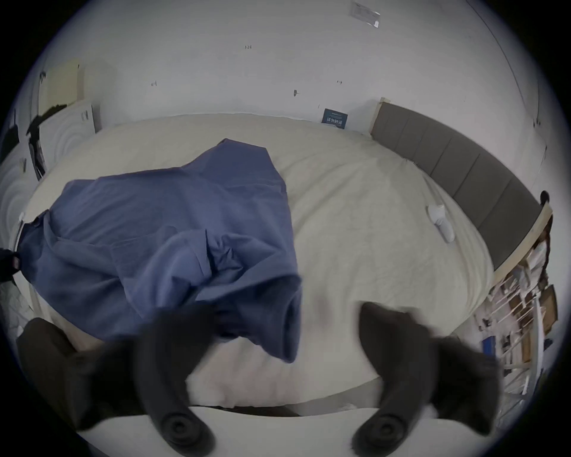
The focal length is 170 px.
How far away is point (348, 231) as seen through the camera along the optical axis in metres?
0.271

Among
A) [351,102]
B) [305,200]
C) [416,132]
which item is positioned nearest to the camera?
[305,200]

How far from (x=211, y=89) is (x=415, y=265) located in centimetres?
129.8

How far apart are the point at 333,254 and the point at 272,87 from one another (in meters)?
1.115

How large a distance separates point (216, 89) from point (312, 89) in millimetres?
619

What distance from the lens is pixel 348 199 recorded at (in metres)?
0.334

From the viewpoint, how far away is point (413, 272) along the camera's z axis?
0.775 ft

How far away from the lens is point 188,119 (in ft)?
2.124

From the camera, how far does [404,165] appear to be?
595 millimetres

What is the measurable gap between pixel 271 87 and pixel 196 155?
85.8 cm

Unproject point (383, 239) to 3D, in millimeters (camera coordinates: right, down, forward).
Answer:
(177, 19, 275)

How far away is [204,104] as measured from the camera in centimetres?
82.7

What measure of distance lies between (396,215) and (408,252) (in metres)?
0.108

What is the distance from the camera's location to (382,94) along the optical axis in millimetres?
845

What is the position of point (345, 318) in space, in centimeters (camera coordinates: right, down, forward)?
(7.1, 10.6, 17.3)

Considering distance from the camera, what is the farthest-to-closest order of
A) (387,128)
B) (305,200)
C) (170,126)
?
(387,128)
(170,126)
(305,200)

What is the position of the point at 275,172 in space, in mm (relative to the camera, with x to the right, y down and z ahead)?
(-23, -125, 360)

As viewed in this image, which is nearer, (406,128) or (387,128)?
(406,128)

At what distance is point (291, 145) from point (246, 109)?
0.720 m

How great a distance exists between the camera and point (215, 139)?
0.440 m

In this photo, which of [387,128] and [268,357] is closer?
[268,357]

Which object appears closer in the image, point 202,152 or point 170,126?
point 202,152

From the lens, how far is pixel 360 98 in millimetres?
889
